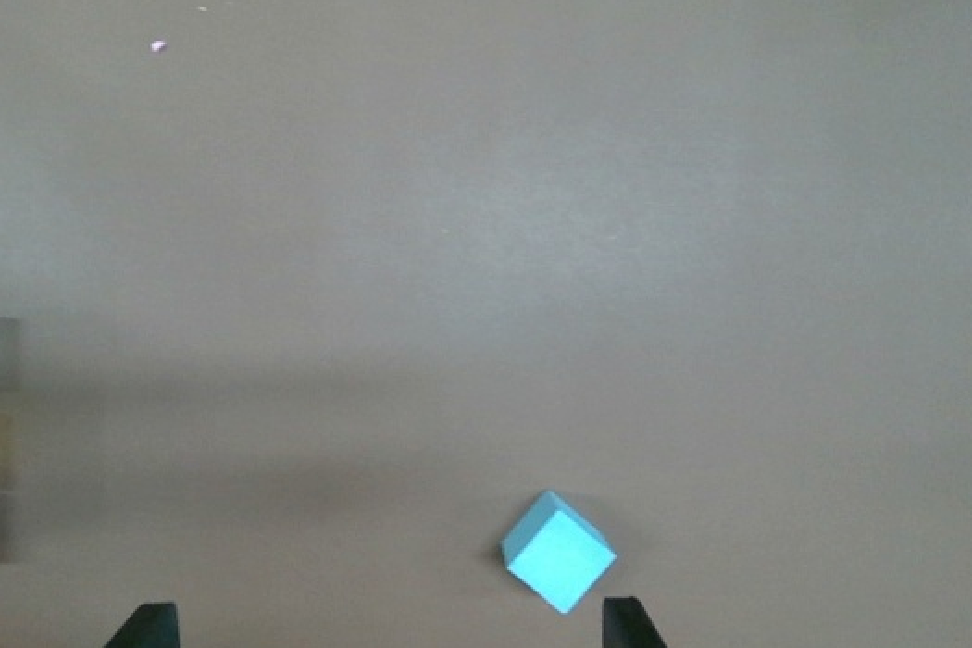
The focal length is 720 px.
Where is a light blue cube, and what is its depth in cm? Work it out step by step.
Position in the image: (554, 548)
Edge pixels: (519, 520), (593, 584)
Apparent size = √((593 − 519)² + (584 − 520)²) = 98 px
Physical size ≈ 7.6 cm
Distance from the camera = focal length × physical size ÷ apparent size = 720 × 7.6 ÷ 98 = 55.8 cm
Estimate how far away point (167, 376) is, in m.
0.590
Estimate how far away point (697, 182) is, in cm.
58.4
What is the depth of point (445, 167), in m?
0.580
